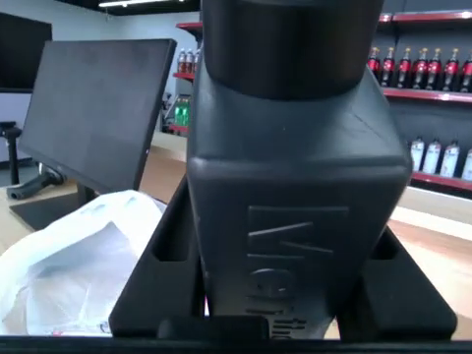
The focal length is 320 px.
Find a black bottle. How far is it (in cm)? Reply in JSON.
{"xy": [450, 74], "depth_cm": 157.1}
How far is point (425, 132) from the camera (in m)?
1.898
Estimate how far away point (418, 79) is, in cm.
165.3
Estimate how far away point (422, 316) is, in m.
0.067
